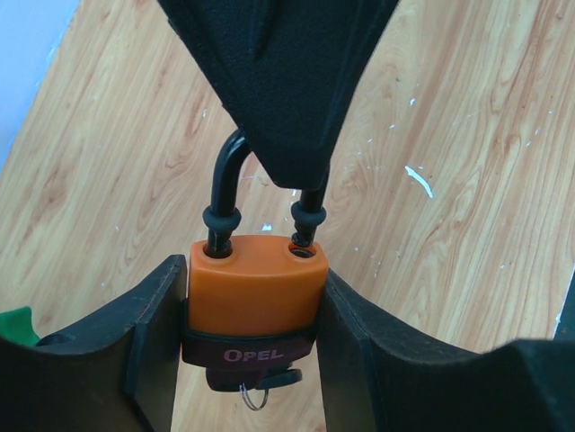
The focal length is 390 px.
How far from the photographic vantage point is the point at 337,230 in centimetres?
33.1

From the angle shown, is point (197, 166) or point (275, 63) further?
point (197, 166)

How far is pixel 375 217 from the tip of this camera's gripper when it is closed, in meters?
0.19

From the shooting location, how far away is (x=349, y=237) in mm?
326

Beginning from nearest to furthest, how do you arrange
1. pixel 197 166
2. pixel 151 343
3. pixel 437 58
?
pixel 151 343 < pixel 437 58 < pixel 197 166

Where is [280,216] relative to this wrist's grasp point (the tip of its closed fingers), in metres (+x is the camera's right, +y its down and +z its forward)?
(0.005, -0.020, 0.208)

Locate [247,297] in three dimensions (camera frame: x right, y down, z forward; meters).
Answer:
(-0.012, 0.023, 0.111)

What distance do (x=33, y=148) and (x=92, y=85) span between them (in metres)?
0.13

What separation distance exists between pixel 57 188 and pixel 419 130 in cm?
45.2

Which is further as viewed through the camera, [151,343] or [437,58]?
[437,58]

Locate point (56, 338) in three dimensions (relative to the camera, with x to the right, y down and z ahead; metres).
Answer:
(-0.044, 0.023, 0.070)

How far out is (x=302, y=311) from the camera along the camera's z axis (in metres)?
0.12

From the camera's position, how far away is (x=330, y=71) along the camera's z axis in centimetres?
8.2

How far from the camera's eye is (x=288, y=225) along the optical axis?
0.35 meters

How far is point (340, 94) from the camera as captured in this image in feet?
0.28

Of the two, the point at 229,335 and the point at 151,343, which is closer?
the point at 151,343

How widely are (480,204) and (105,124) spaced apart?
442 mm

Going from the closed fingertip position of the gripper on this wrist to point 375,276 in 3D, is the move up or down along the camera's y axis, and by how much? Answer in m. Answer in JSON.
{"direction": "down", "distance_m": 0.027}

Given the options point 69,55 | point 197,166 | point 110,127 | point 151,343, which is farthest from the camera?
point 69,55

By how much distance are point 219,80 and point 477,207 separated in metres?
0.27

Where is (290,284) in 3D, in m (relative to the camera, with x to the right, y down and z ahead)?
(0.001, 0.020, 0.112)

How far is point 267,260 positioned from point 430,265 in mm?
216

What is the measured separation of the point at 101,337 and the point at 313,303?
0.06 metres

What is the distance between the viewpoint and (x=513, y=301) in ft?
0.89

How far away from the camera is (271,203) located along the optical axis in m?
0.36

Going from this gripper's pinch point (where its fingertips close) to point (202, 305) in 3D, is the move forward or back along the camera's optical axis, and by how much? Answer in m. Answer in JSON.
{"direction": "back", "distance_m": 0.037}

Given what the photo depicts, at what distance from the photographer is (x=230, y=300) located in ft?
0.36
